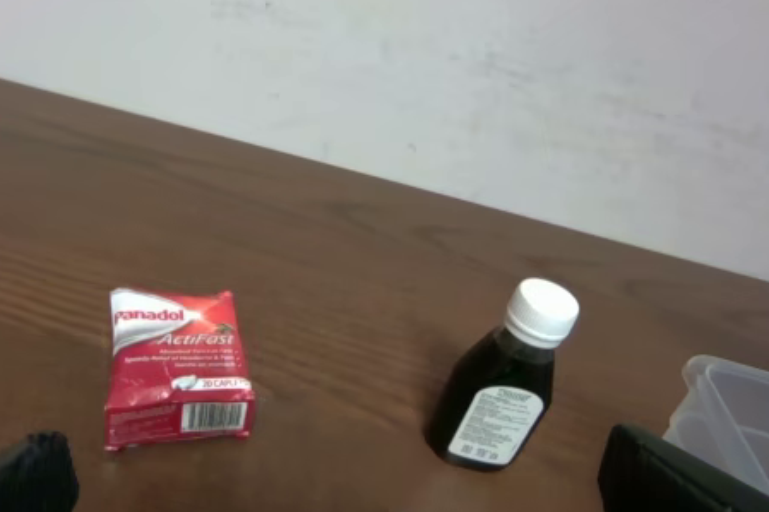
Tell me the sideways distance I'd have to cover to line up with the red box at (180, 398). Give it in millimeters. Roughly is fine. Just about 68 mm to the left.
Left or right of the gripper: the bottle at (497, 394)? Right, no doubt.
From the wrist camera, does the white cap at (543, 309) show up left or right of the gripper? From what I can see, right.
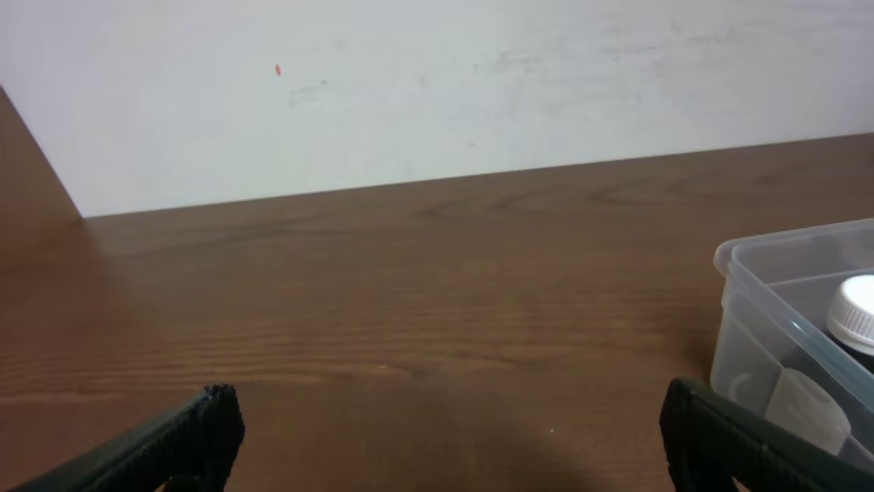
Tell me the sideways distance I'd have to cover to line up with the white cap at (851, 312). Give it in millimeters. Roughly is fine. Just about 166 mm to the right.
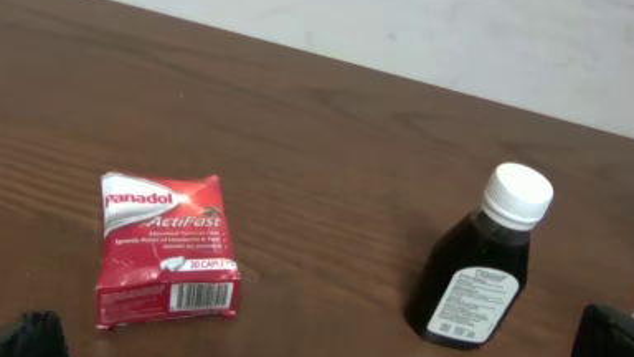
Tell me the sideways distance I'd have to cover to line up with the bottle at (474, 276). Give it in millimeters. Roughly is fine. Just about 86 mm to the right.
